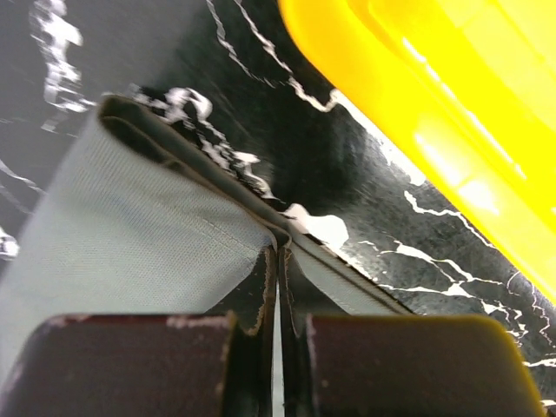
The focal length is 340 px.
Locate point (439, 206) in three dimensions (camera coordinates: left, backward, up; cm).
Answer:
(-6.7, -14.5, 0.3)

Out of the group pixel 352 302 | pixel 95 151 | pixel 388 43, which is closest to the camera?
pixel 388 43

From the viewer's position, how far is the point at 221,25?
12.3 cm

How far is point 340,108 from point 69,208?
0.135 m

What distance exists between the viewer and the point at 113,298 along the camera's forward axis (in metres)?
0.186

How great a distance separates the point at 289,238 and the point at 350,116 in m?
0.059

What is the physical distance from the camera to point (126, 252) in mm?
171

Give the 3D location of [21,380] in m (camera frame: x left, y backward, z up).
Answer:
(0.024, -0.031, -0.015)

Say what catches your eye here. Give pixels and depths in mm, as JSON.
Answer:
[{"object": "folded hem", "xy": [174, 165], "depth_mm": 148}]

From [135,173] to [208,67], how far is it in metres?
0.056

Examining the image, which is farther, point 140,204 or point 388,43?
point 140,204

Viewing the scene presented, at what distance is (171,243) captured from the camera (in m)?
0.164

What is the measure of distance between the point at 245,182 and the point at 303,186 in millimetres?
26

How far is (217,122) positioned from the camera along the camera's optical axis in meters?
0.140

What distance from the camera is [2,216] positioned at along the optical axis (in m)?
0.177

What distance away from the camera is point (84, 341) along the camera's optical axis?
33 mm

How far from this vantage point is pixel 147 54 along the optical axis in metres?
0.131

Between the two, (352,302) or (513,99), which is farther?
(352,302)
